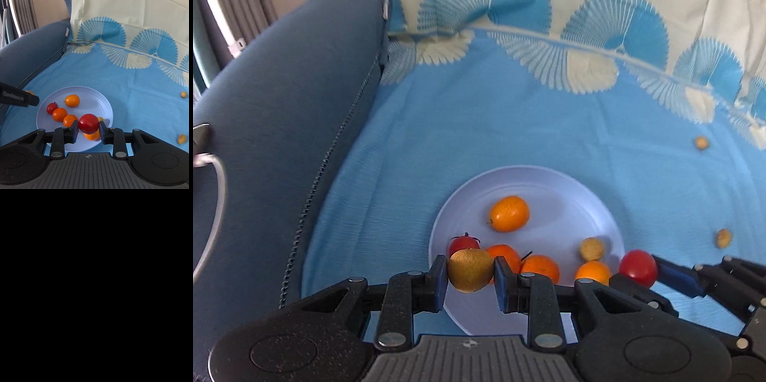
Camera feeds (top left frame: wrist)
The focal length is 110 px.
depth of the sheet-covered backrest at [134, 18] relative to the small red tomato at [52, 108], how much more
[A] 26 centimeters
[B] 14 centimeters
[B]
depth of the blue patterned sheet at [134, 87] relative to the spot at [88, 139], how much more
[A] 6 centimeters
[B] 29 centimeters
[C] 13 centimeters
[C]
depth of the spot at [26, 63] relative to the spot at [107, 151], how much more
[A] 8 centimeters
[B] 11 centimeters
[B]
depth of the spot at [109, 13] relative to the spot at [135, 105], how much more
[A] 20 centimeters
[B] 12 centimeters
[B]
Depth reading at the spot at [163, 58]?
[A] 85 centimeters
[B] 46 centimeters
[B]
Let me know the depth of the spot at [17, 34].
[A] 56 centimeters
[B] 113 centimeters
[A]
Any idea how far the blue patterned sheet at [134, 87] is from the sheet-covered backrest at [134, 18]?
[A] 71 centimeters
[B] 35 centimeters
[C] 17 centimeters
[B]
